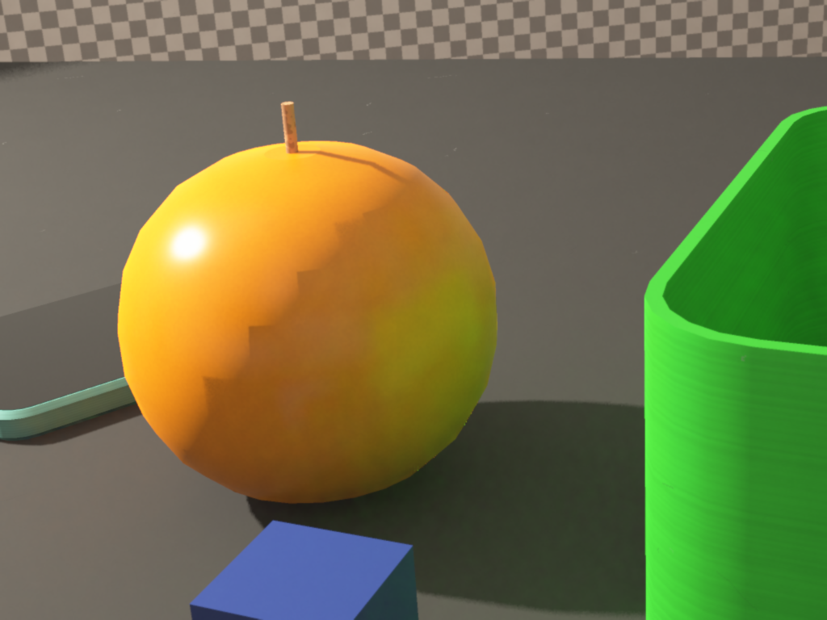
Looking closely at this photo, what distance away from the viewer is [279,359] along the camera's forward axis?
9.99 inches

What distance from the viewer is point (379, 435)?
0.264 meters

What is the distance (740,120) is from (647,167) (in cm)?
7.7

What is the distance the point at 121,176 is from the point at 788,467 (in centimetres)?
40.9

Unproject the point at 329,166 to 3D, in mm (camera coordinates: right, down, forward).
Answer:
(-17, -29, 272)

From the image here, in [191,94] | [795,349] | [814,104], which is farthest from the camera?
[191,94]

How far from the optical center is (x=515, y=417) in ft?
1.070

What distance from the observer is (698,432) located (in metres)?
0.197

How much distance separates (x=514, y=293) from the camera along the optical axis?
15.84 inches

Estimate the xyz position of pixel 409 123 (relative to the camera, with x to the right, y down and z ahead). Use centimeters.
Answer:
(-0.2, -8.3, 60.4)

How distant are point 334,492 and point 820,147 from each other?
0.440ft

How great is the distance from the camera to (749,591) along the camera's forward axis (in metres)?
0.201

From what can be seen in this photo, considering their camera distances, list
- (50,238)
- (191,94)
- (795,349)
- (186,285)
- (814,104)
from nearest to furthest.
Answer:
(795,349) → (186,285) → (50,238) → (814,104) → (191,94)

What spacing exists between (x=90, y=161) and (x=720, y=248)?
0.393 metres

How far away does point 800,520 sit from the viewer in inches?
7.61

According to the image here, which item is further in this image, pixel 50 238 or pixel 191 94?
pixel 191 94

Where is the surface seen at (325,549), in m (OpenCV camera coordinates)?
(-0.015, 0.040, 0.226)

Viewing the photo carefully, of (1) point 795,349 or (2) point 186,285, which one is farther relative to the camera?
(2) point 186,285

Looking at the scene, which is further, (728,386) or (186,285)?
(186,285)

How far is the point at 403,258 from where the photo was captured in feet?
0.856

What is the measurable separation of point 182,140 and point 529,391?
12.25 inches

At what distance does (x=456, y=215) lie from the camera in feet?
0.918
